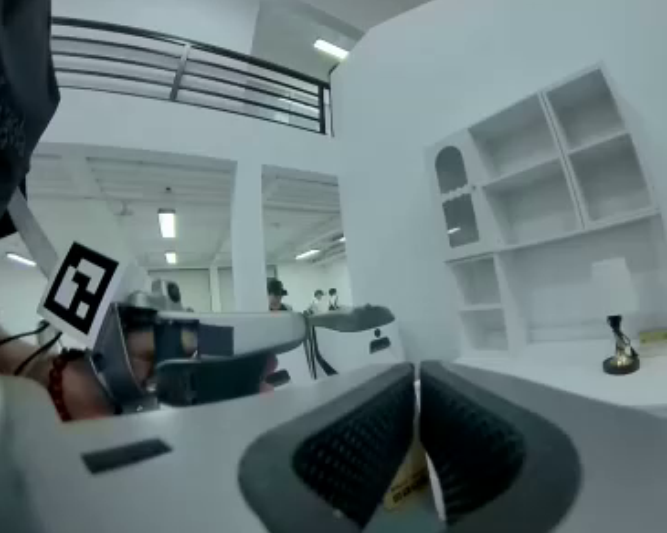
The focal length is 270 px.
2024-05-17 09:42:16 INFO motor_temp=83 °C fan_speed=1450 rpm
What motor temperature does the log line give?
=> The log line gives a motor temperature of 83 °C.
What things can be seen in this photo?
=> There is a white shelf unit, a small lamp, a black-and-white square marker, a dark railing, ceiling lights, gripper jaws and some people in the background.
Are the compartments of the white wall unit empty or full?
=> The compartments that can be seen look empty.
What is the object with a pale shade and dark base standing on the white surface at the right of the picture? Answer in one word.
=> Lamp
Taking 120 centimetres as the threshold, is the lamp at pixel (x=614, y=313) beyond it from the camera? Return JSON.
=> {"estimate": false}
